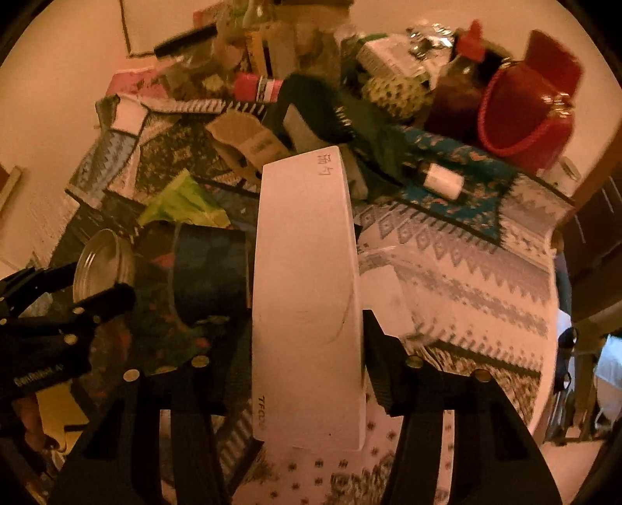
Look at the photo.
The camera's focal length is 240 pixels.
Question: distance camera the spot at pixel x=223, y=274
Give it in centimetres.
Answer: 12.1 cm

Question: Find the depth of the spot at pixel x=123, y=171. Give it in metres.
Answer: 0.262 m

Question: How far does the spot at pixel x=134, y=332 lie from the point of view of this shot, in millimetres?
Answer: 160 mm

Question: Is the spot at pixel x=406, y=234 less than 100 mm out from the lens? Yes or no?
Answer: no

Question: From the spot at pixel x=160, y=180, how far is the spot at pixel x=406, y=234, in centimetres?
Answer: 27.5 cm

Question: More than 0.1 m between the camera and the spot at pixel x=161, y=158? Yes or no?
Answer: yes

